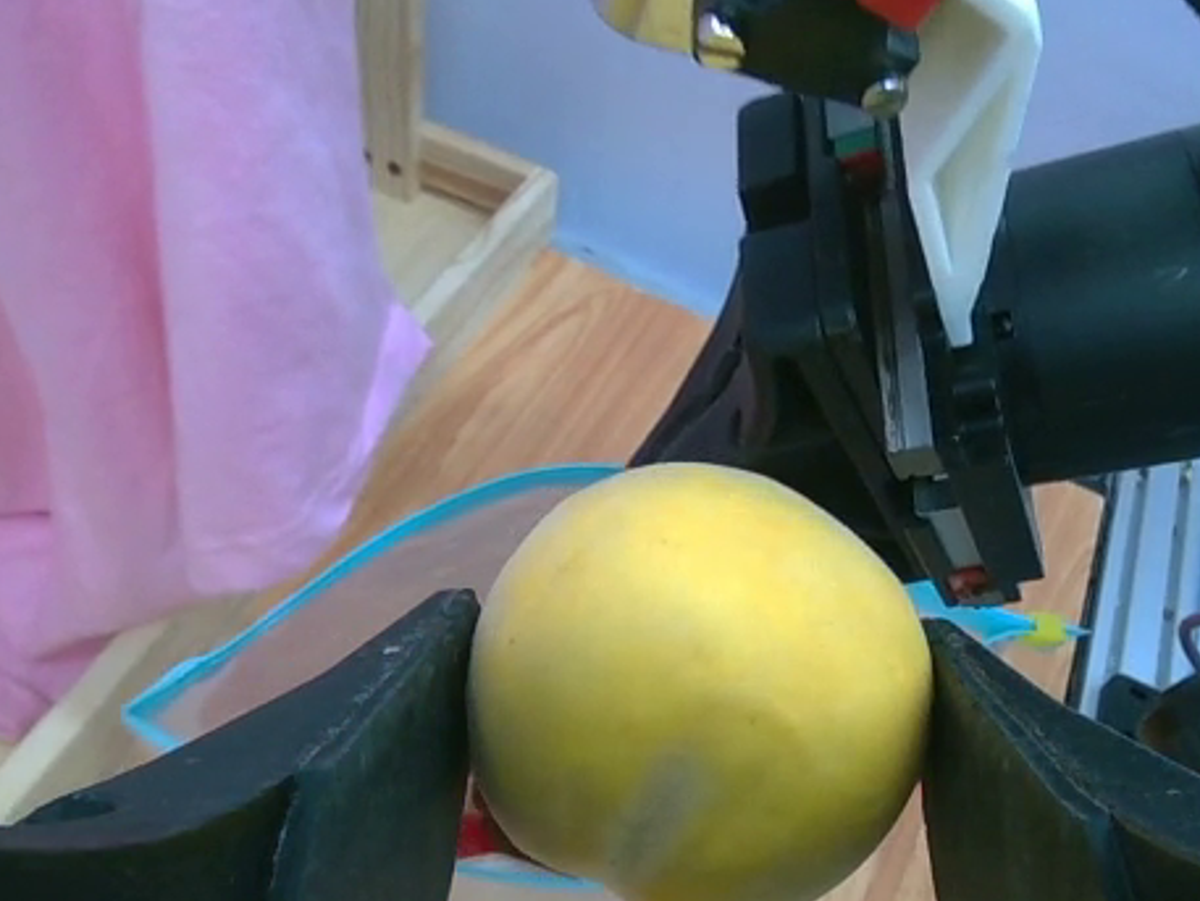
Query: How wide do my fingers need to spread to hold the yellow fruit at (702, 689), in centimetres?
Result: about 5.5 centimetres
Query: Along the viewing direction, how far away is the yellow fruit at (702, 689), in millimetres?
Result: about 108 millimetres
